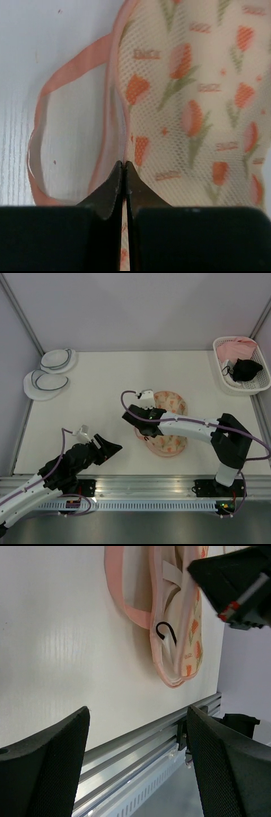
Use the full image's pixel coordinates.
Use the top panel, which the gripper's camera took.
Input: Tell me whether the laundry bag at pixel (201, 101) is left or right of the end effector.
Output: right
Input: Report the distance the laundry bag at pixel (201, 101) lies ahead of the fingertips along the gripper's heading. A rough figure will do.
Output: 8 cm
